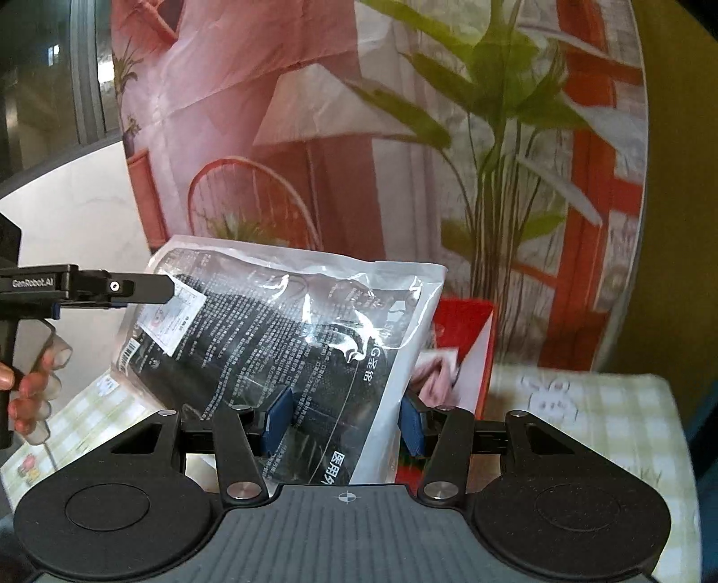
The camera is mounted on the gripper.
what depth is the checked tablecloth seen at (597, 413) at
(in centimeters)

Approx. 32.0 centimetres.

what depth is the red box seen at (467, 341) at
(in centimeters)

Approx. 37.4 centimetres.

what depth is the spot at pixel (287, 297) at
(in centimeters)

Approx. 15.9 centimetres.

what depth is the spot at pixel (506, 396) at
(in centimeters)

Approx. 38.5 centimetres.

what depth is the spot at pixel (360, 70) at
(in centimeters)

Approx. 37.6 centimetres.

what depth is the spot at pixel (492, 322) at
(in centimeters)

Approx. 31.8 centimetres.

